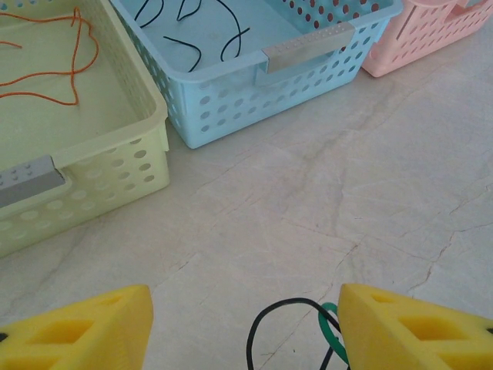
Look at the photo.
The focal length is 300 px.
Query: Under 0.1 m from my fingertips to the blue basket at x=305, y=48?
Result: No.
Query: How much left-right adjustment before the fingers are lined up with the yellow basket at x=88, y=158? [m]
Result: Should be 0.079 m left.
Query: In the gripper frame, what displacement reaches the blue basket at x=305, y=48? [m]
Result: Using the gripper's own axes, the move from the fingertips to the blue basket at x=305, y=48 is 0.043 m right, 0.067 m up and 0.160 m forward.
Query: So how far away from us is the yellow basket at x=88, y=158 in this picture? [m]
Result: Roughly 0.154 m.
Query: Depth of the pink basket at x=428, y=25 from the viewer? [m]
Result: Maybe 0.282 m.
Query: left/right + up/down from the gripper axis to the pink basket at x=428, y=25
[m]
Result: The offset is 0.176 m right and 0.085 m up.
